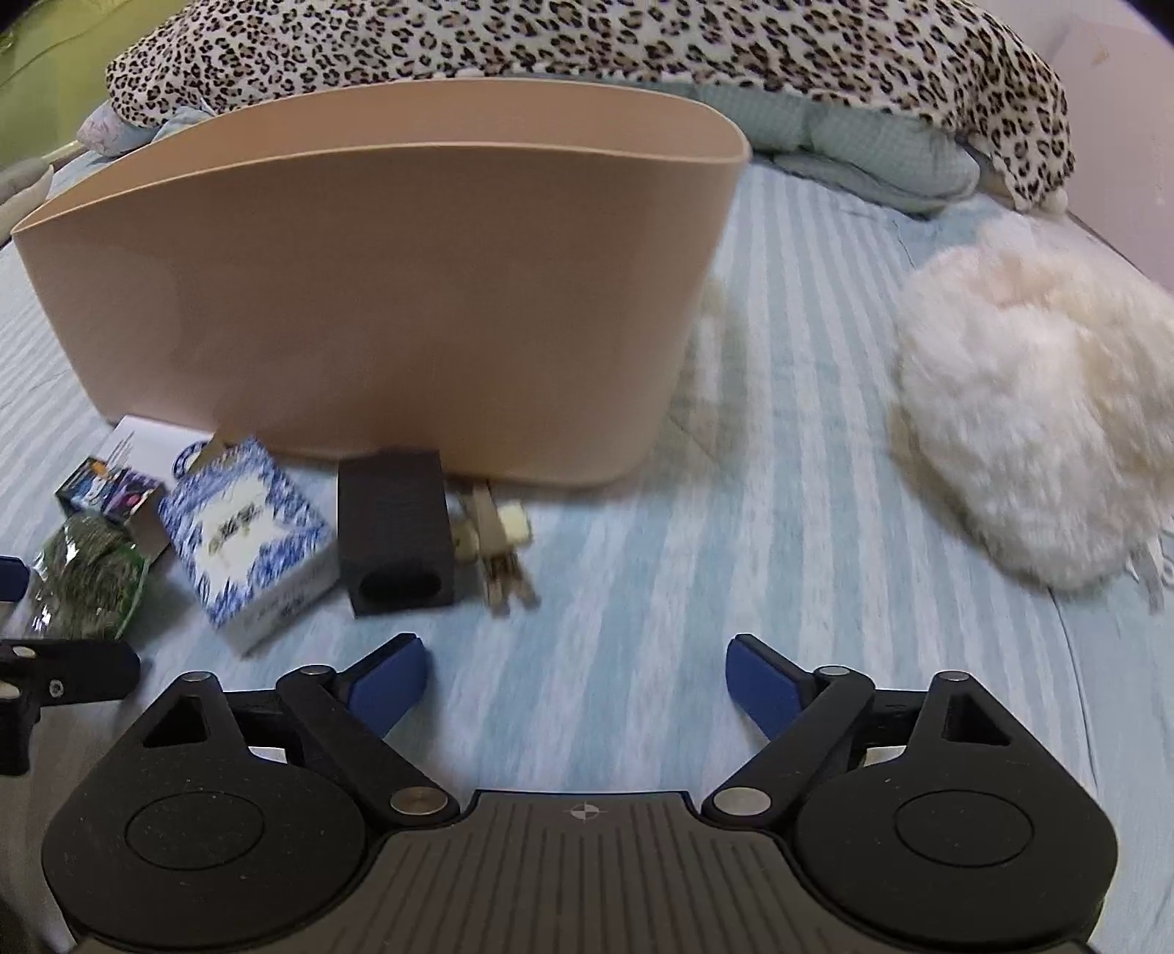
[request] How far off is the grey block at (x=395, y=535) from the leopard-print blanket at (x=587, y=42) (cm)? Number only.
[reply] 63
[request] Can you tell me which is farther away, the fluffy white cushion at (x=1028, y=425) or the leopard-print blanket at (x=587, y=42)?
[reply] leopard-print blanket
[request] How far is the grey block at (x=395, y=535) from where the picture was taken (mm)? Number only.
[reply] 140
